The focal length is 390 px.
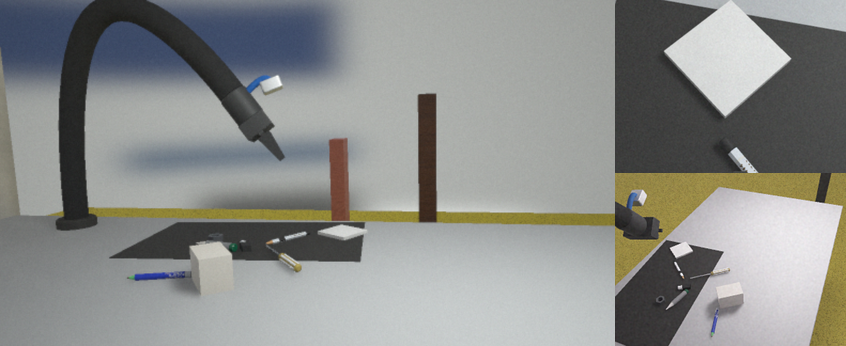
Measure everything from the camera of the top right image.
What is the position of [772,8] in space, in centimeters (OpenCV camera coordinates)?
(3.7, -6.7, 33.7)

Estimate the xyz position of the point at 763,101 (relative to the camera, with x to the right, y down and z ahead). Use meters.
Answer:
(0.026, 0.012, 0.307)

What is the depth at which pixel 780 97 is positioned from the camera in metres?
0.309

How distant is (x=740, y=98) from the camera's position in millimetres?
300

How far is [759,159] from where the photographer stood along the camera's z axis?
0.957 feet

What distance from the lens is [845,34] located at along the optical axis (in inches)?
13.00

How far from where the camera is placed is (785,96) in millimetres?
309

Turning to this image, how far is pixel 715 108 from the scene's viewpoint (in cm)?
30.3

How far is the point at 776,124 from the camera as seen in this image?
30.1 centimetres

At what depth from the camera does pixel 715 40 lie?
315 millimetres

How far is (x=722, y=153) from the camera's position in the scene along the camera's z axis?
292 mm
